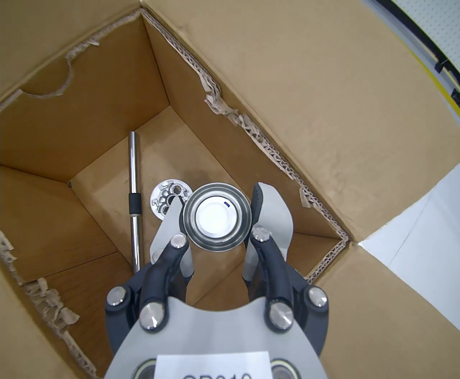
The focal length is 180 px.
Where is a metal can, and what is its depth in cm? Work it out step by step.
Position in the image: (216, 223)
Edge pixels: (217, 182), (217, 251)
Size in the image = 251 − 182 = 69 px
Actual size ≈ 4.1 cm
Depth = focal length × actual size ÷ size in the image = 180 × 4.1 ÷ 69 = 10.7 cm
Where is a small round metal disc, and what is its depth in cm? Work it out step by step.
Position in the image: (165, 195)
Edge pixels: (151, 209), (184, 182)
Size in the image = √((184 − 151)² + (209 − 182)²) = 43 px
Actual size ≈ 5.6 cm
Depth = focal length × actual size ÷ size in the image = 180 × 5.6 ÷ 43 = 23.4 cm
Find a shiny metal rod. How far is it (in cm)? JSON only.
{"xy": [134, 201], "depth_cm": 26.4}
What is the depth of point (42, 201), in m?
0.207
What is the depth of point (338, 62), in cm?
13.4
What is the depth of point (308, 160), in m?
0.147
